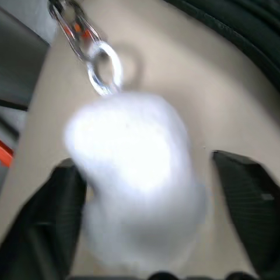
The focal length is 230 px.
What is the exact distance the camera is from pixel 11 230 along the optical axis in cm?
6.1

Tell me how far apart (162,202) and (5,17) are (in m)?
0.25

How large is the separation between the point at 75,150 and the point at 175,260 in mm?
54

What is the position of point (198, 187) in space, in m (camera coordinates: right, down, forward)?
(0.022, 0.018, 0.086)

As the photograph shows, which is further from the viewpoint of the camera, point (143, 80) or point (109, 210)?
point (143, 80)

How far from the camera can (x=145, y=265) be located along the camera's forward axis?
0.08m

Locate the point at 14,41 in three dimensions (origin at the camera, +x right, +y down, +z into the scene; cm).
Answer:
(-13.0, -10.2, 23.0)

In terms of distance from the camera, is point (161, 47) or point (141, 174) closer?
point (141, 174)

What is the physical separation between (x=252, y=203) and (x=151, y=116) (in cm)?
4.4

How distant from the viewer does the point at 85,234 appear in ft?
0.27

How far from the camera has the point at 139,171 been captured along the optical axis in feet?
0.25

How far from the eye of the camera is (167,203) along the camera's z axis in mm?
76

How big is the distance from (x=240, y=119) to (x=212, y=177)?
0.03 metres

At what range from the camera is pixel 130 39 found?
4.09 inches

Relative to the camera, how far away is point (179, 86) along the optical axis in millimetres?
106

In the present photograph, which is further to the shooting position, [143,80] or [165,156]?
[143,80]

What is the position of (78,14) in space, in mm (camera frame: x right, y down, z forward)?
(-28, -57, 101)

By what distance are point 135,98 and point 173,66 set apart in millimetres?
28

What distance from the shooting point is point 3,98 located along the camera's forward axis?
26.3cm

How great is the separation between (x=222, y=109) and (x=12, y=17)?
24.6cm

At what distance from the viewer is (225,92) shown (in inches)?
4.12
